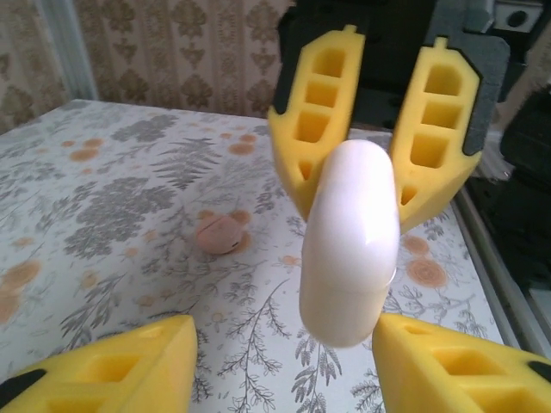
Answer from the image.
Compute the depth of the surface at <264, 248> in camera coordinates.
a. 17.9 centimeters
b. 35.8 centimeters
b
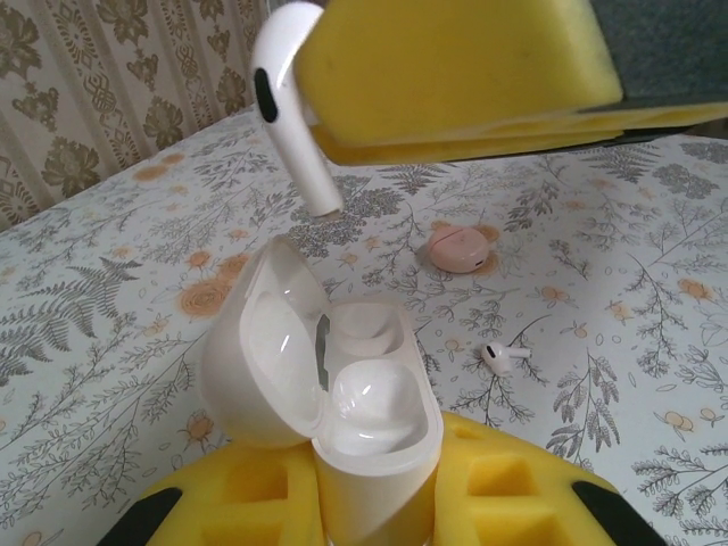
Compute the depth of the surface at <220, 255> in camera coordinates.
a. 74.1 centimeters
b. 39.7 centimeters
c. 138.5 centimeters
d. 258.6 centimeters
b
